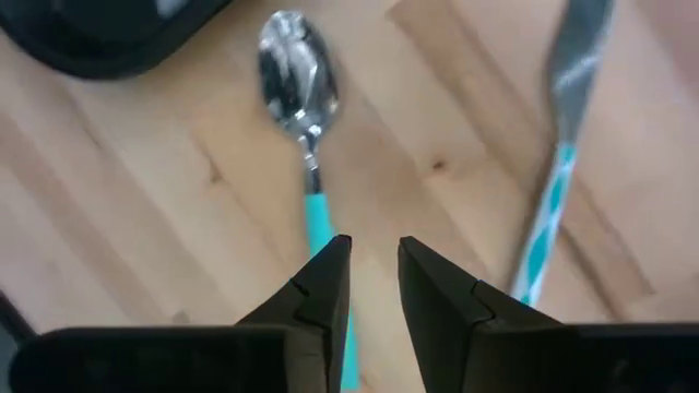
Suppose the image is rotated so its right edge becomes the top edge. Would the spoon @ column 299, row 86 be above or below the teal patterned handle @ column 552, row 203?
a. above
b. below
b.
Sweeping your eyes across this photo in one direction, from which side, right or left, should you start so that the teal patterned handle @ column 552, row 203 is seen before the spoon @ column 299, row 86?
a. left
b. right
b.
